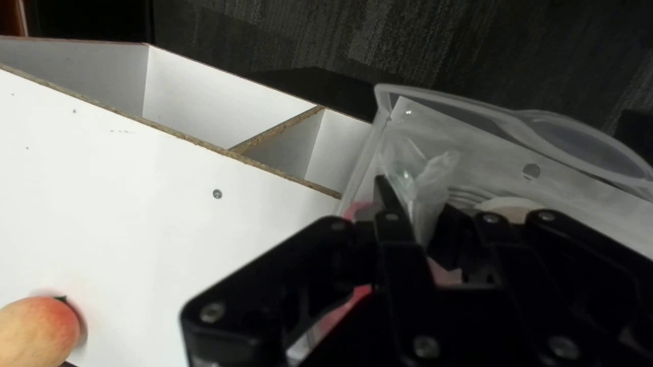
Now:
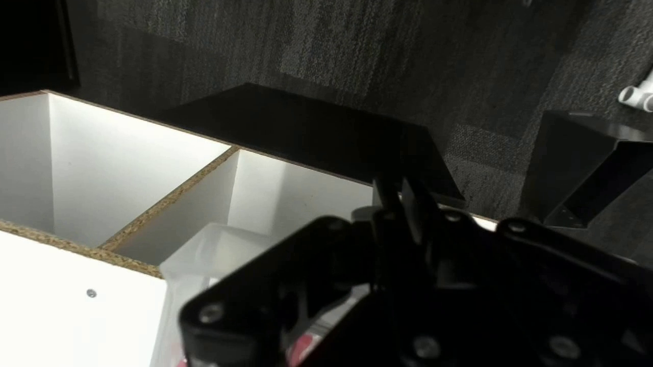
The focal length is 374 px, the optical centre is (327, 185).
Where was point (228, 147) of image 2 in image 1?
[315, 105]
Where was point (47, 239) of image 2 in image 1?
[183, 136]
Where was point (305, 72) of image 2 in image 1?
[373, 58]
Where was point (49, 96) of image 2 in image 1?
[149, 48]
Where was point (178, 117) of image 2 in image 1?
[263, 79]
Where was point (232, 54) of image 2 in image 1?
[302, 38]
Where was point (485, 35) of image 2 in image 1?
[565, 28]
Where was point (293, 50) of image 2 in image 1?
[362, 36]
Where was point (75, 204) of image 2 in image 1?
hidden
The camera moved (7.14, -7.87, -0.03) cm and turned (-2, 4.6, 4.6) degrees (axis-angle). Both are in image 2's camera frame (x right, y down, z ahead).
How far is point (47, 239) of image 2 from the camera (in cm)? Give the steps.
Same point in image 1: (183, 136)
Lens distortion: small
Without the rotation = (183, 136) rotated by (2, -4.6, -4.6) degrees = (142, 134)
Parallax in y = 134 - 239 = -105 px
Pixels from centre = 134 - 185 = -51 px
Depth = (focal length × move down - pixels from centre × move ahead) / parallax = (374 × (-7.87) - (-51) × (-0.03)) / (-105) = (-2943.38 - 1.53) / (-105) = -2944.91 / (-105) = 28.0 cm
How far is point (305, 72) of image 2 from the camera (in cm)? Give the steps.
Same point in image 1: (373, 58)
Lens distortion: small
Without the rotation = (373, 58) rotated by (2, -4.6, -4.6) degrees = (332, 42)
Parallax in y = 42 - 72 = -30 px
Pixels from centre = 42 - 185 = -143 px
Depth = (focal length × move down - pixels from centre × move ahead) / parallax = (374 × (-7.87) - (-143) × (-0.03)) / (-30) = (-2943.38 - 4.29) / (-30) = -2947.67 / (-30) = 98.3 cm
